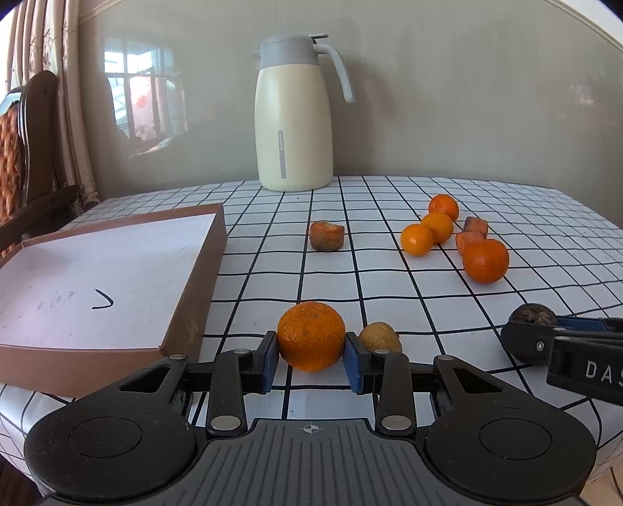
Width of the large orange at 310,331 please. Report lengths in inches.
The width of the large orange at 310,331 is 1.3 inches.
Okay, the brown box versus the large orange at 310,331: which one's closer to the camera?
Comparing the brown box with the large orange at 310,331, the nearer to the camera is the large orange.
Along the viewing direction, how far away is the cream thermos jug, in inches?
From where the picture was taken, the cream thermos jug is about 16.1 inches away.
